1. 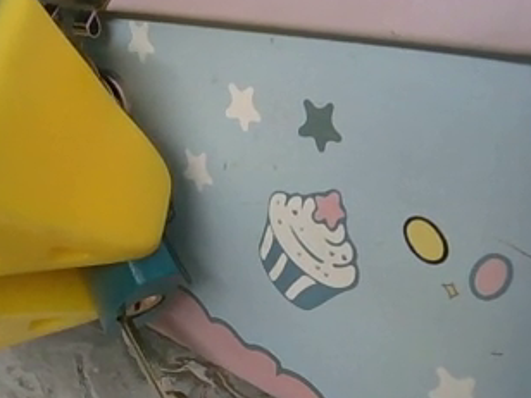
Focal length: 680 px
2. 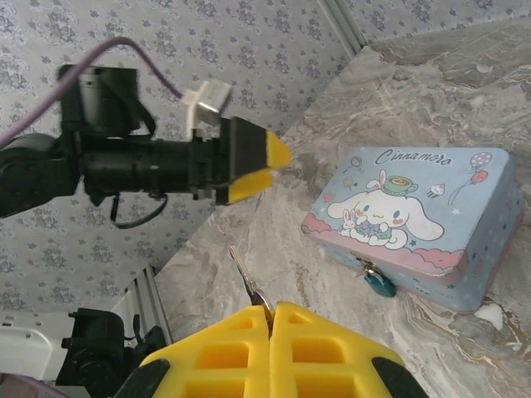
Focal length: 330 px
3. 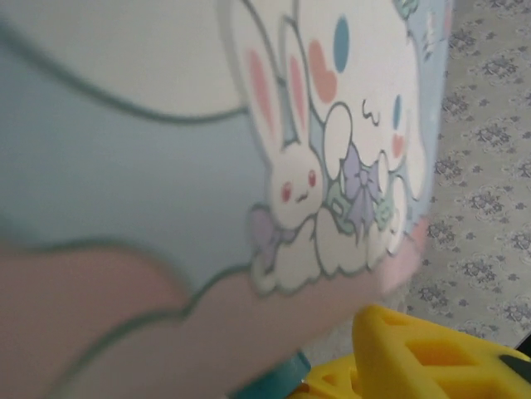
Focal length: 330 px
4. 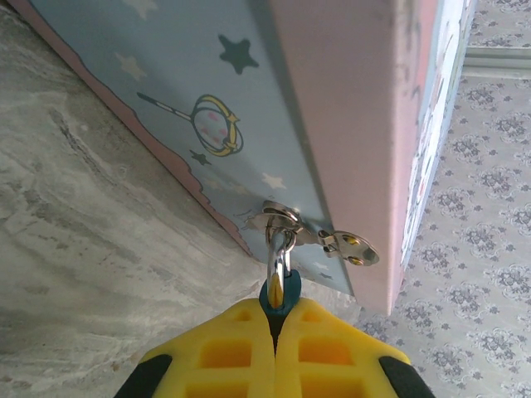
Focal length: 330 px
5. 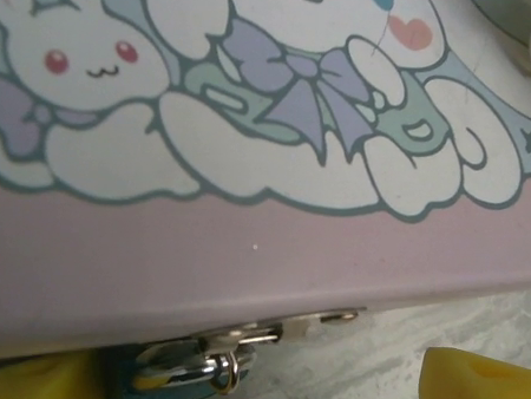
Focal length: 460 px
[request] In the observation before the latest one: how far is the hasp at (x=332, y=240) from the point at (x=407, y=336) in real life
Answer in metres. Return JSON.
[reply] {"estimate_m": 0.60}
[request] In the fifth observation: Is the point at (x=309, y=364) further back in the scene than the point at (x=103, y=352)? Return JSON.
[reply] {"estimate": true}
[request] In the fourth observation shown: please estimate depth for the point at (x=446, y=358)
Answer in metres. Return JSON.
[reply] {"estimate_m": 0.56}
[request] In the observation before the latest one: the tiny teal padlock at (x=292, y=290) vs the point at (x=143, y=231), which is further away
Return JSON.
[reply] {"estimate": "point at (x=143, y=231)"}
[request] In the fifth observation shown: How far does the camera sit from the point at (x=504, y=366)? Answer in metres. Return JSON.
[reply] {"estimate_m": 0.08}
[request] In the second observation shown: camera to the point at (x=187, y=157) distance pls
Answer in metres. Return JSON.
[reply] {"estimate_m": 0.29}
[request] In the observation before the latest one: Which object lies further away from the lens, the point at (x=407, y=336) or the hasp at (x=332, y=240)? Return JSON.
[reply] {"estimate": "point at (x=407, y=336)"}
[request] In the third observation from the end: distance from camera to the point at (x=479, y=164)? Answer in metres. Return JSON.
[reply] {"estimate_m": 0.54}
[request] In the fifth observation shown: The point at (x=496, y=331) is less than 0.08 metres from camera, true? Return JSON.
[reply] {"estimate": false}
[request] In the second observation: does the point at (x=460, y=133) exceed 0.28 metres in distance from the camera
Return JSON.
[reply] {"estimate": true}
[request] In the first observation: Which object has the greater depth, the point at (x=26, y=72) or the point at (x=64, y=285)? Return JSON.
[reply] {"estimate": "point at (x=64, y=285)"}
